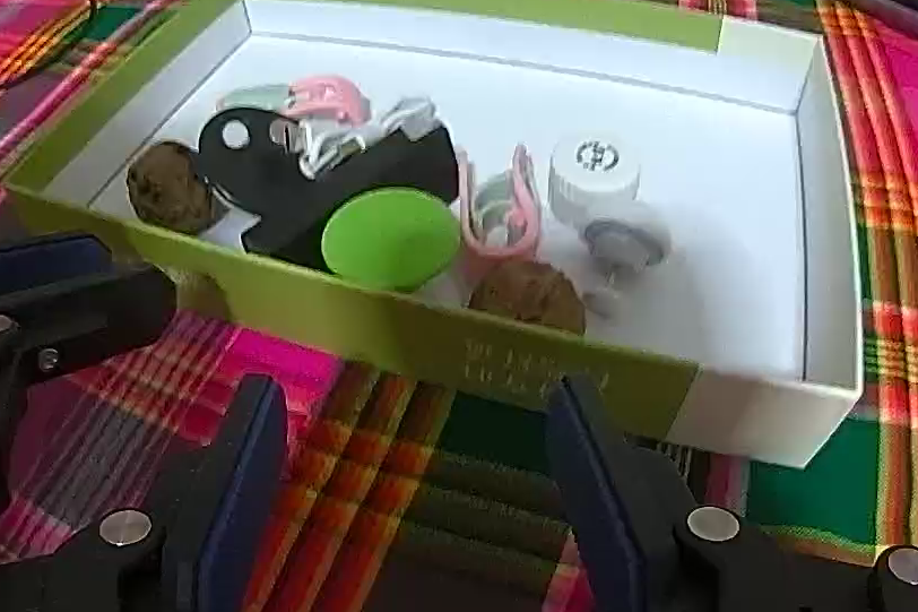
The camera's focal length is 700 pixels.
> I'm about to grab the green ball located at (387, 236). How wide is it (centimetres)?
3.4cm
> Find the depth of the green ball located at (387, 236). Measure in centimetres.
17.0cm
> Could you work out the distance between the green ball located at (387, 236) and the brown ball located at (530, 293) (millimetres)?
37mm
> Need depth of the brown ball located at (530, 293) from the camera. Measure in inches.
6.4in
